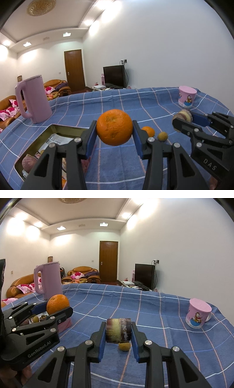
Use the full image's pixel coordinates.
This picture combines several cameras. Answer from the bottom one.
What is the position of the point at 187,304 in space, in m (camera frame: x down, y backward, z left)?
(0.046, -0.323, -0.307)

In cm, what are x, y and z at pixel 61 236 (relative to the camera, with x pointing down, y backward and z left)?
(-287.4, -335.3, 272.4)

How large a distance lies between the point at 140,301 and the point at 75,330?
0.28 meters

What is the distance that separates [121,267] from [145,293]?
3.85 metres

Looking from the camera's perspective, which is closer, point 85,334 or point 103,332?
point 103,332

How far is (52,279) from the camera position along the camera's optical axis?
0.43 metres

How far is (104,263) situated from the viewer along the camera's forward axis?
4.27 m

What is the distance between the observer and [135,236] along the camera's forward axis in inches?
93.89

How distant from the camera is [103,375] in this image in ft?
0.38

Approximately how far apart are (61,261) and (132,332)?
478.2cm

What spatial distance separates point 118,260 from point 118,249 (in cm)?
56.2

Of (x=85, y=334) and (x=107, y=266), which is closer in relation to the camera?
(x=85, y=334)

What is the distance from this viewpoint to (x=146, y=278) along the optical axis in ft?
5.60

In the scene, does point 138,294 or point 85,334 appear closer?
point 85,334

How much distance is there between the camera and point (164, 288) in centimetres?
140.7

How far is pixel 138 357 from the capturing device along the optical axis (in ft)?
0.19

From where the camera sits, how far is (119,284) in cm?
413.4

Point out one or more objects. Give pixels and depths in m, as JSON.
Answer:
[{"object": "yellow-brown fruit", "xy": [124, 346], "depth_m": 0.173}, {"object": "short purple-and-yellow chunk", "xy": [118, 330], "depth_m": 0.099}]
